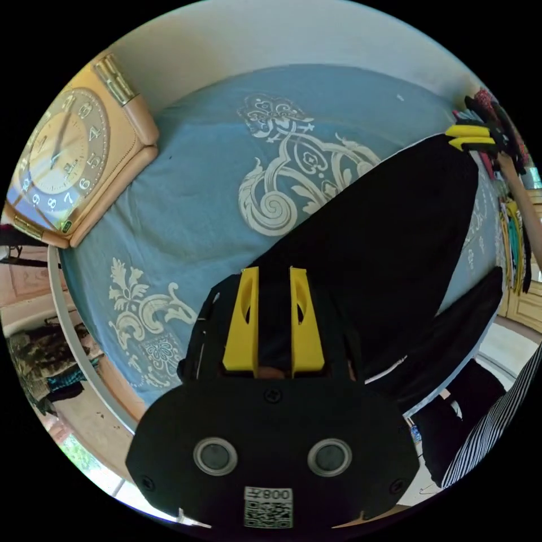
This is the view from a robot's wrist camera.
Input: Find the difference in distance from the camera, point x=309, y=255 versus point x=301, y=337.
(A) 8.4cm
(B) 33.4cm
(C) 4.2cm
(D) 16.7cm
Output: A
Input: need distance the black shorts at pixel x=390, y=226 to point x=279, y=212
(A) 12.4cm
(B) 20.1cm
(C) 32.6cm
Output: A
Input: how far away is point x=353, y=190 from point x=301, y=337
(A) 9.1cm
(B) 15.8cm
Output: B
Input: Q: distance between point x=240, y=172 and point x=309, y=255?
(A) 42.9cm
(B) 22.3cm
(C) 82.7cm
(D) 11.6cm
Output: D
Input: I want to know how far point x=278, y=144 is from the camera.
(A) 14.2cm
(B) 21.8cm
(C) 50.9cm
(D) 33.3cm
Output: A
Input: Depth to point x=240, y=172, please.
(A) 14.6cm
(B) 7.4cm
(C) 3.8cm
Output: A
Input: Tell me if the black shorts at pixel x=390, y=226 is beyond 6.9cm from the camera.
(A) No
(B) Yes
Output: B
